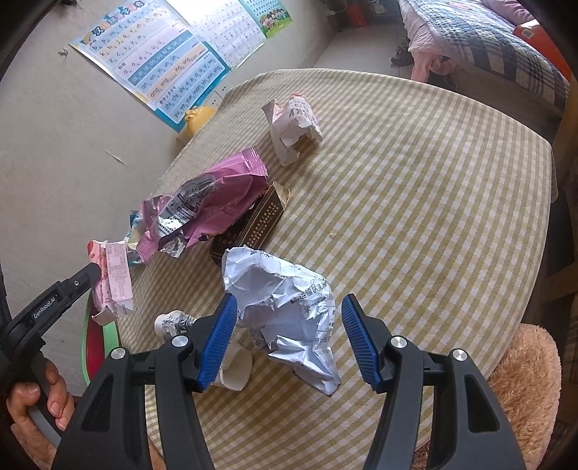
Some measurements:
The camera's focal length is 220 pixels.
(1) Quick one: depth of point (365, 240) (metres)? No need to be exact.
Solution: Approximately 0.16 metres
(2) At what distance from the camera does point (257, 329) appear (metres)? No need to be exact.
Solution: Approximately 0.12 metres
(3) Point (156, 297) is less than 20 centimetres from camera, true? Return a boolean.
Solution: False
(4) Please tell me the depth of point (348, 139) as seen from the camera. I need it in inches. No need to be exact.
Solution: Approximately 8 inches
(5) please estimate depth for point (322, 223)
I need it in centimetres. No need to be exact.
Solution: Approximately 18 centimetres
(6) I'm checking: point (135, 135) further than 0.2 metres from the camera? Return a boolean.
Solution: True
